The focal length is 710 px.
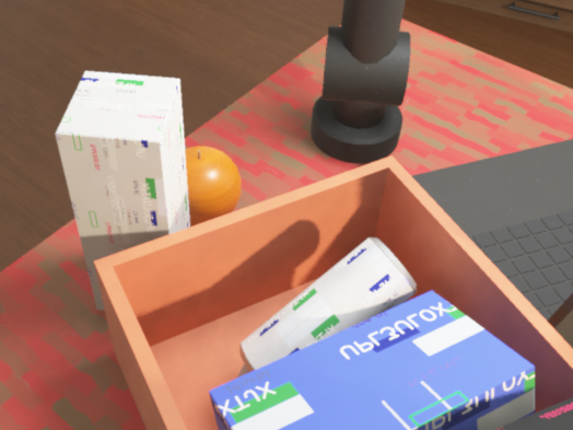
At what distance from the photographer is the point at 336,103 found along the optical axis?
755mm

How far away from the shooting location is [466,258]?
0.539m

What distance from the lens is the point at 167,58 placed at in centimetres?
200.6

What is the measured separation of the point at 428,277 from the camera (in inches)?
23.55

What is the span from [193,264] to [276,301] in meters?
0.114

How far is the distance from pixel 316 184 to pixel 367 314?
0.118 metres

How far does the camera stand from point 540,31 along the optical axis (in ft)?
7.171

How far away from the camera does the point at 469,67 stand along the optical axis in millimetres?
904

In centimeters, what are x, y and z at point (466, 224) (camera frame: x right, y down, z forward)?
(17.5, 0.9, 70.3)

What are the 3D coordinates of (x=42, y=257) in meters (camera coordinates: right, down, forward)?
(-0.229, 0.040, 0.665)

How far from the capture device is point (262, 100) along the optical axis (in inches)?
33.09

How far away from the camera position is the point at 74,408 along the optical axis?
565 millimetres

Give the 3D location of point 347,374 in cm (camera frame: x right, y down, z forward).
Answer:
(3.8, 10.1, 45.8)

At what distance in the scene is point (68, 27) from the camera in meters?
2.091
